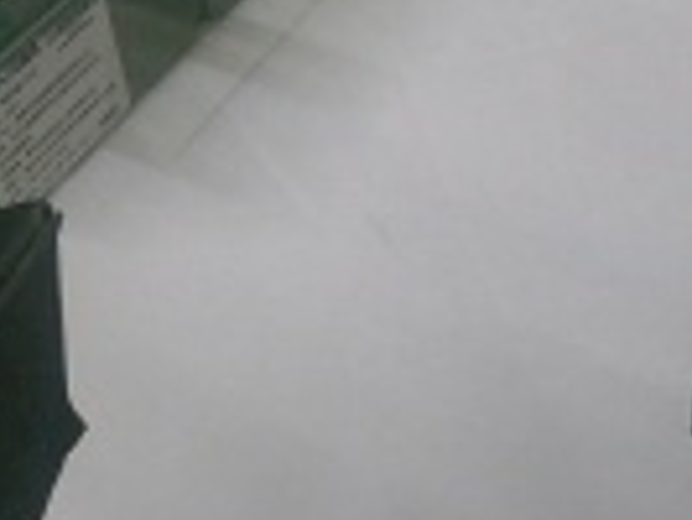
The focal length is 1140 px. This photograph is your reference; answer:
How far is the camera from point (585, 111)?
205 mm

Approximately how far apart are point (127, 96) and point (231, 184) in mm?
28

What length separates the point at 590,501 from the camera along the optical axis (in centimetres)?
15.5

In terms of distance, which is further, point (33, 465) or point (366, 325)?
point (366, 325)

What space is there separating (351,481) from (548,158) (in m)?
0.071

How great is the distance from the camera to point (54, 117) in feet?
0.623

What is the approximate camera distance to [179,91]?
21.5 centimetres

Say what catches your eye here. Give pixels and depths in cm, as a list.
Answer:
- small white label (49, 91): 18.6 cm

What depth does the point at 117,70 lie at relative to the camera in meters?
0.201

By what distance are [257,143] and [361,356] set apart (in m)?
0.051

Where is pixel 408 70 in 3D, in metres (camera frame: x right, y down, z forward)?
(0.012, -0.036, 0.215)

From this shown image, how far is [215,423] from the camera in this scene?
0.547ft

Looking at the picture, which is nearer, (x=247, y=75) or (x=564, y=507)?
(x=564, y=507)

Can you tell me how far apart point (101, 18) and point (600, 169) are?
0.292ft

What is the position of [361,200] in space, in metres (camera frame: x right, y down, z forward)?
(0.002, -0.010, 0.194)

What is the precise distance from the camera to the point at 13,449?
0.281 feet

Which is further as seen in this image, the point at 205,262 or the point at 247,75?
the point at 247,75

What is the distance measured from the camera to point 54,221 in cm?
10.3
